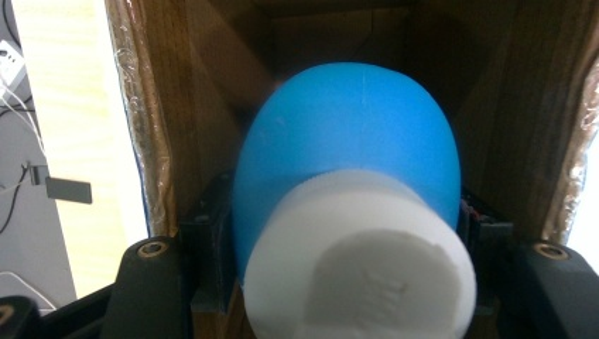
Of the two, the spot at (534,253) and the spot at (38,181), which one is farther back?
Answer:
The spot at (38,181).
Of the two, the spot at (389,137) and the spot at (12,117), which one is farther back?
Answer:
The spot at (12,117).
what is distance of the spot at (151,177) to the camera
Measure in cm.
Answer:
7.5 cm.
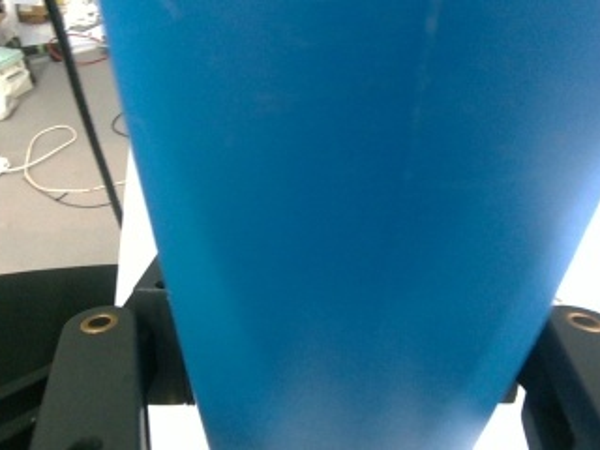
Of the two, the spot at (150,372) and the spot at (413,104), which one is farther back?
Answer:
The spot at (150,372).
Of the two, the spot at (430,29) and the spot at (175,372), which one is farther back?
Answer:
The spot at (175,372).
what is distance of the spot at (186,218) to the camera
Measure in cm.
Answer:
4.9 cm.
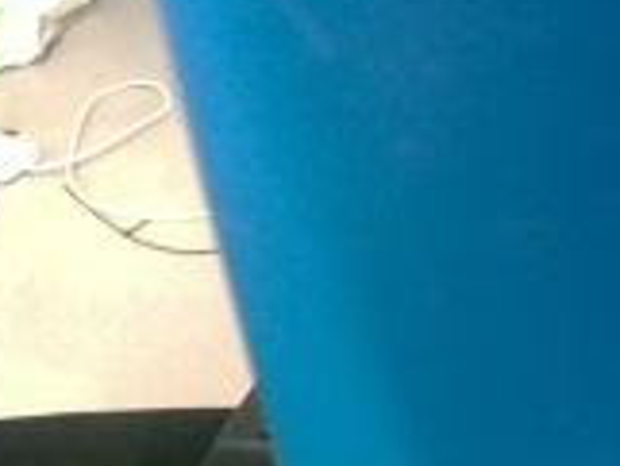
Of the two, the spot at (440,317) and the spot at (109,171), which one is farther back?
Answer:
The spot at (109,171).
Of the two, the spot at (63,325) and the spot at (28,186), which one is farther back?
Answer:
The spot at (28,186).
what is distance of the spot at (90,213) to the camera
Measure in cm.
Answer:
200.1 cm.
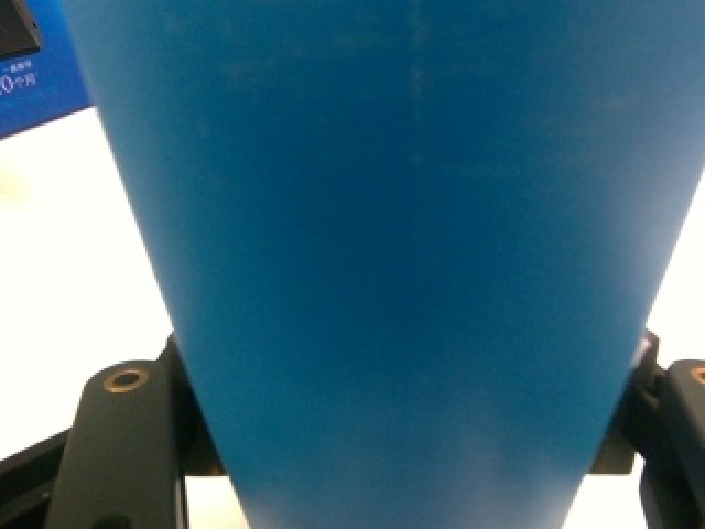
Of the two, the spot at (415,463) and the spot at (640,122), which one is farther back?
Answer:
The spot at (415,463).
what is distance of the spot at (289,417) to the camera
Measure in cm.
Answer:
6.2 cm.
